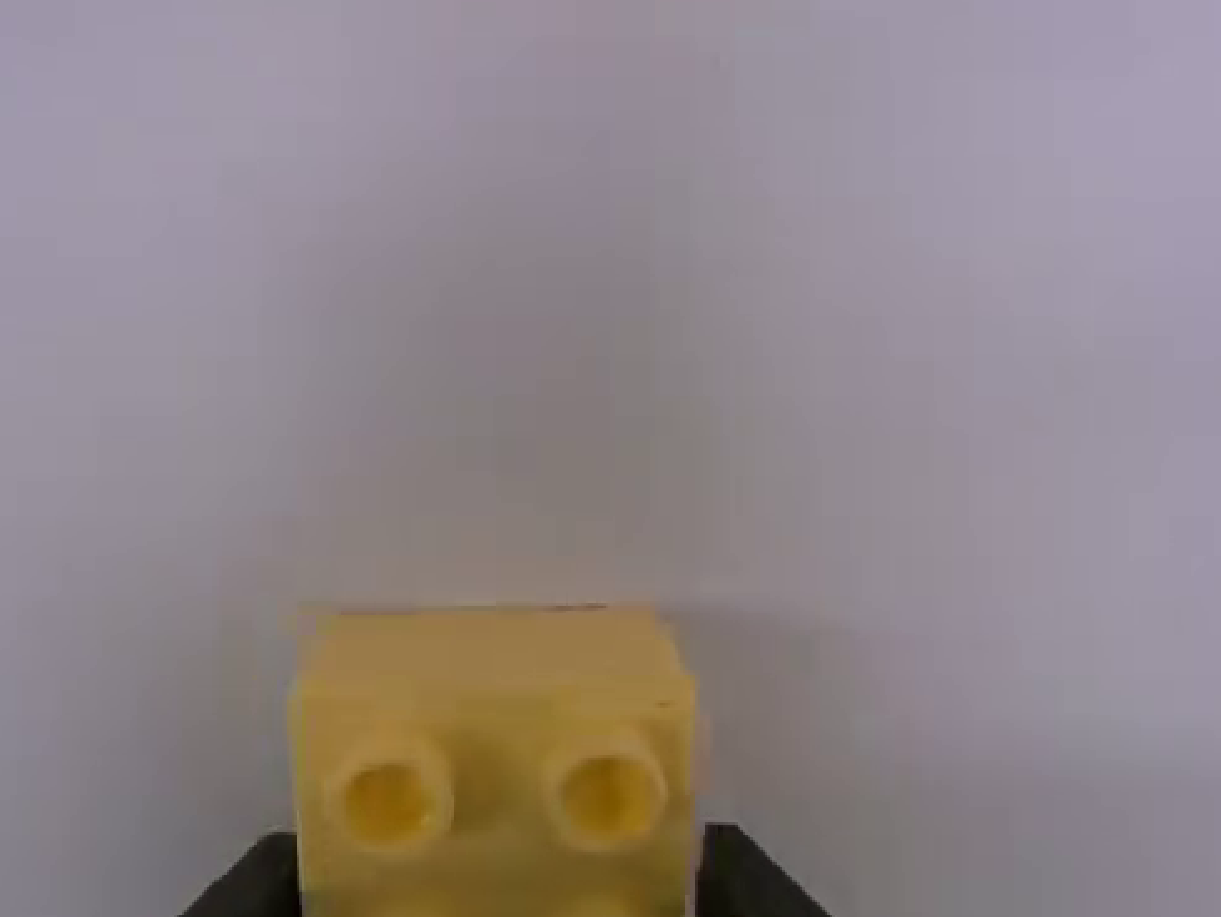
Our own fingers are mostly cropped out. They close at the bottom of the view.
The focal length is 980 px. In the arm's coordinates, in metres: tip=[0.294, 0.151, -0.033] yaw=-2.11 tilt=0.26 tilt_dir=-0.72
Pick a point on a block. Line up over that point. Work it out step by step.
Block: pixel (492, 783)
Where the gripper would land: (506, 885)
Gap right in the picture: about -0.002 m
Gap up in the picture: about 0.019 m
Picture right, in the arm's axes = (cos(yaw), sin(yaw)) = (cos(-2.11), sin(-2.11)) = (-0.513, -0.858)
Picture up, in the arm's axes = (-sin(yaw), cos(yaw)) = (0.858, -0.513)
Move = gap right * picture right + gap up * picture up = -0.002 * (-0.513, -0.858) + 0.019 * (0.858, -0.513) = (0.017, -0.008) m
Target = tip + move = (0.294, 0.151) + (0.017, -0.008) = (0.311, 0.143) m
Length of the move = sqrt(0.017^2 + (-0.008)^2) = 0.019 m
Lined up before the move (within 0.02 m)? 0.019 < 0.02, so yes
